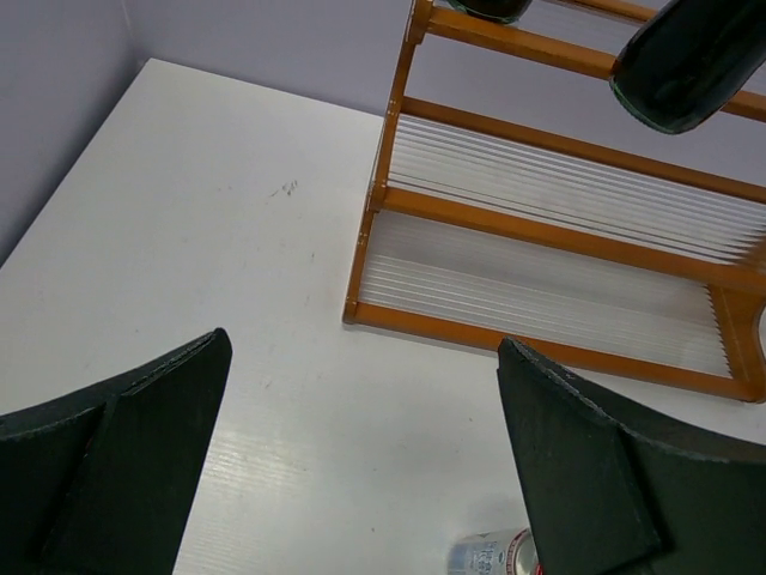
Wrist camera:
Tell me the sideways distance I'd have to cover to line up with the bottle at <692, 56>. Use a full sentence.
For the fingers to line up with the bottle at <692, 56>, the hand should shift 6.7 inches to the right.

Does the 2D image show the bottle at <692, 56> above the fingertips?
Yes.

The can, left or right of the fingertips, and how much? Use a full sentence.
The arm's lateral step to align the jaws with the can is 3.4 inches to the right.

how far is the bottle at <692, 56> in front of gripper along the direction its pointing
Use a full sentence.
Measured along the approach axis, the fingertips are short of the bottle at <692, 56> by 6.8 inches.

